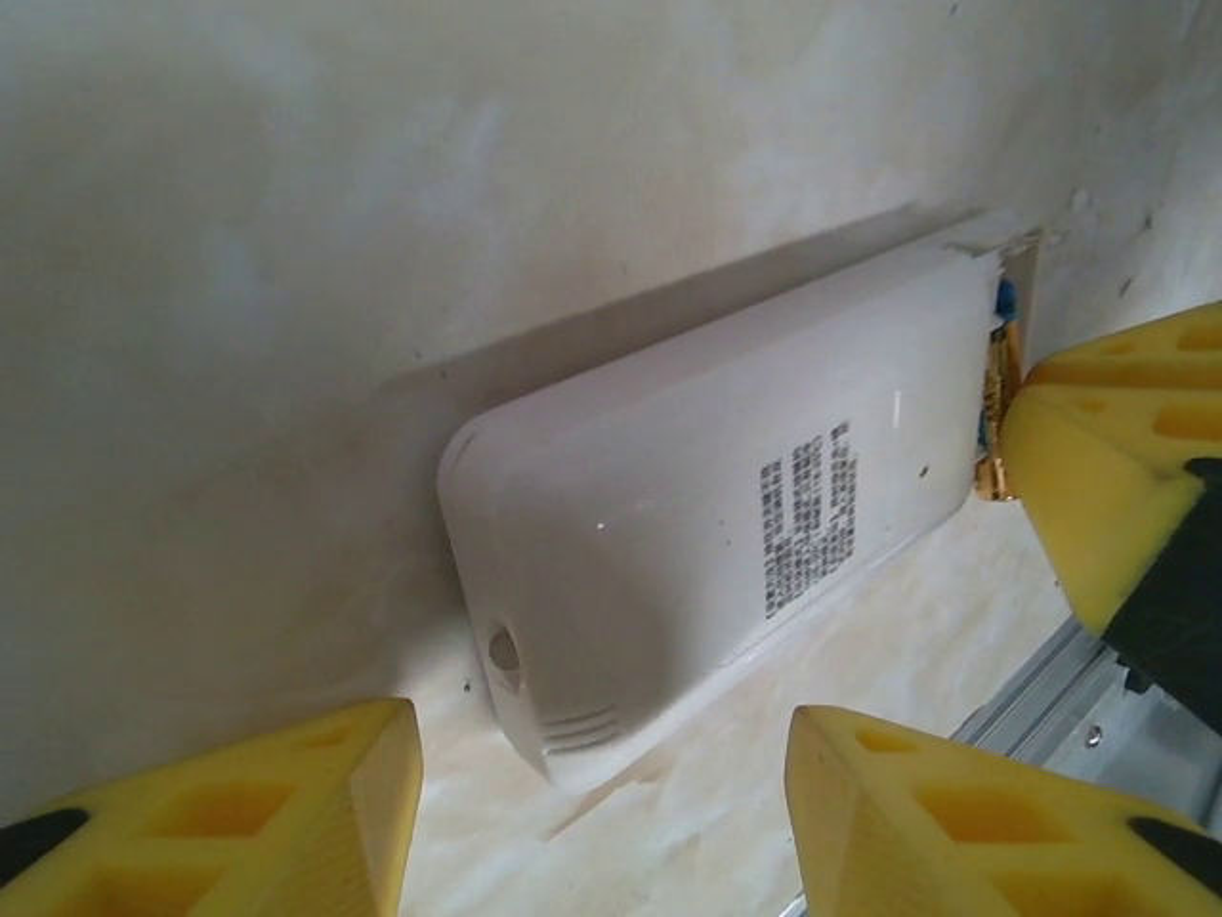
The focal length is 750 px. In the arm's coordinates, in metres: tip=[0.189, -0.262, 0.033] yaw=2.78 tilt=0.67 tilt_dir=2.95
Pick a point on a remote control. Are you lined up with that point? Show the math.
Remote control: pixel (707, 537)
Spot straight below the gripper: (591, 727)
Offset right in the picture ~ 0.017 m
Offset up in the picture ~ 0.023 m
Picture right, in the arm's axes = (cos(yaw), sin(yaw)) = (cos(2.78), sin(2.78)) = (-0.935, 0.354)
Picture up, in the arm's axes = (-sin(yaw), cos(yaw)) = (-0.354, -0.935)
Move = offset right * picture right + offset up * picture up = 0.017 * (-0.935, 0.354) + 0.023 * (-0.354, -0.935) = (-0.024, -0.015) m
Target = tip + move = (0.189, -0.262) + (-0.024, -0.015) = (0.165, -0.277) m
Distance to move = sqrt((-0.024)**2 + (-0.015)**2) = 0.028 m
Lined up (within 0.02 m)? 0.028 >= 0.02, so no
